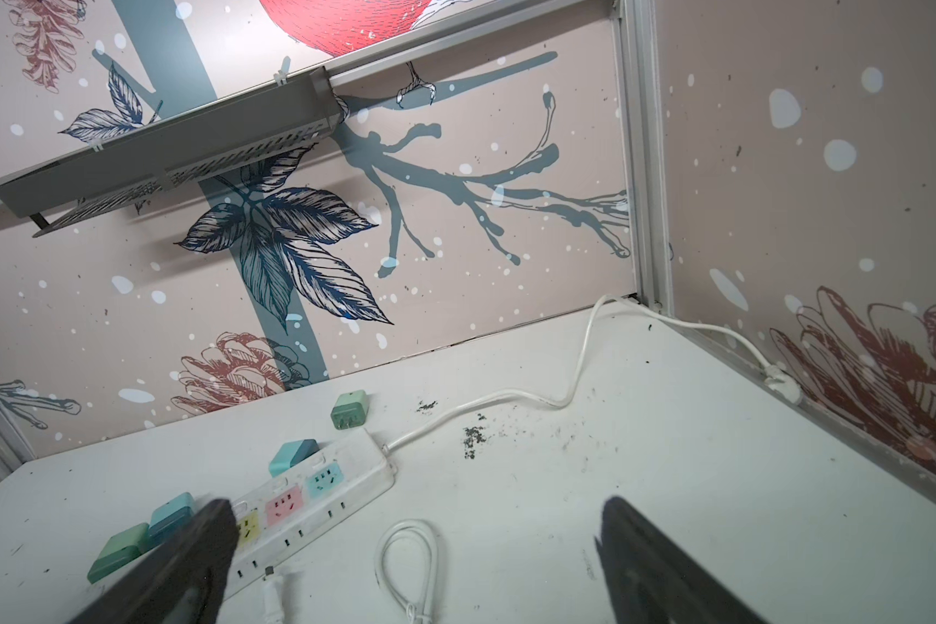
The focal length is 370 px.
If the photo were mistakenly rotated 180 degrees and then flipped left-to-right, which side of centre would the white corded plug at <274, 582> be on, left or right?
left

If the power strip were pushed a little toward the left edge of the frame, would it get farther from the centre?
yes

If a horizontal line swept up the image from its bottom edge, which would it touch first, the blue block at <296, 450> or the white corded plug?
the white corded plug

